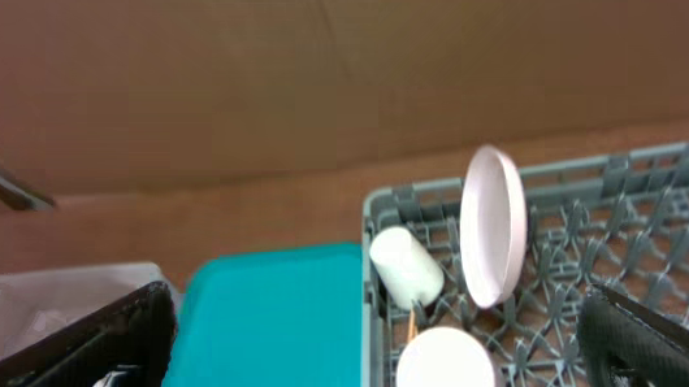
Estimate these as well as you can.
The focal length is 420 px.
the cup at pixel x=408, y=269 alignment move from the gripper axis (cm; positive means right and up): (+3.8, -26.4)
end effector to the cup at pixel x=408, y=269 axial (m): 0.327
